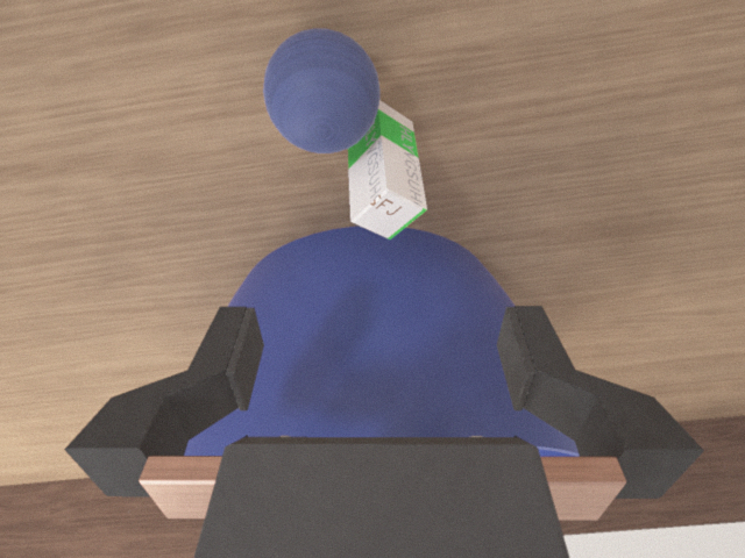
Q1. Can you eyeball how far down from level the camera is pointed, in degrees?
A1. 33 deg

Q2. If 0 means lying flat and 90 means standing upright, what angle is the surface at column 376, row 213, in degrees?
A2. 0 deg

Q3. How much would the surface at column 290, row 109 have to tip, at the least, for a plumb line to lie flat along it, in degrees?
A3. 55 deg

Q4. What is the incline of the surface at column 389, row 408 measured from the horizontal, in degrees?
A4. 87 deg

